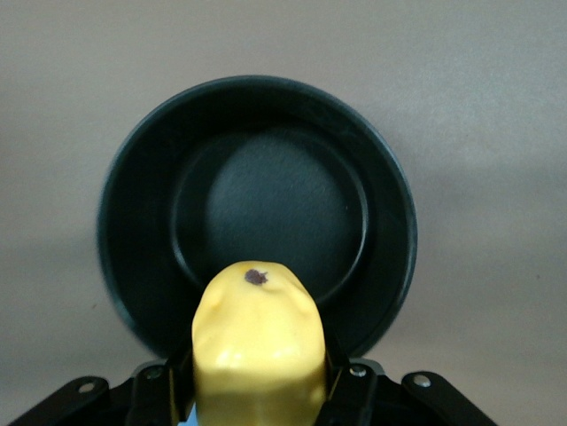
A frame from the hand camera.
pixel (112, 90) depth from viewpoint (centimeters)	26.5
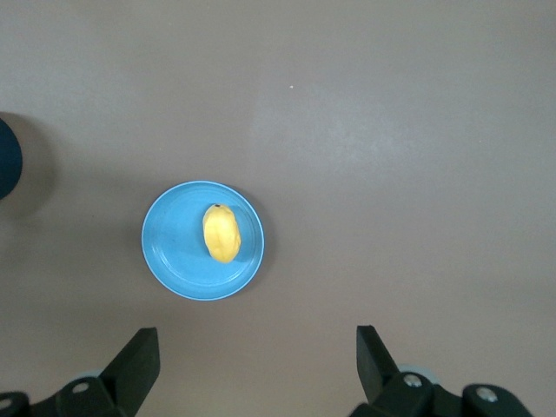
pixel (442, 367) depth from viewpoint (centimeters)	59.4
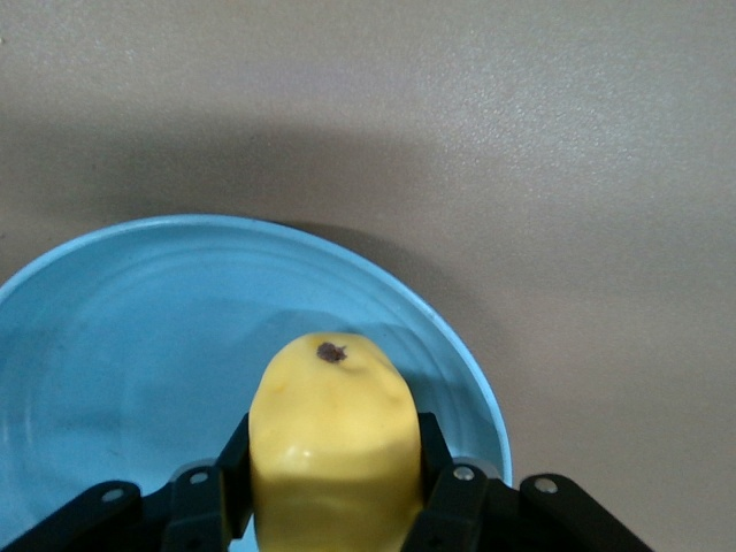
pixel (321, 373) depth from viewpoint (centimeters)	12.4
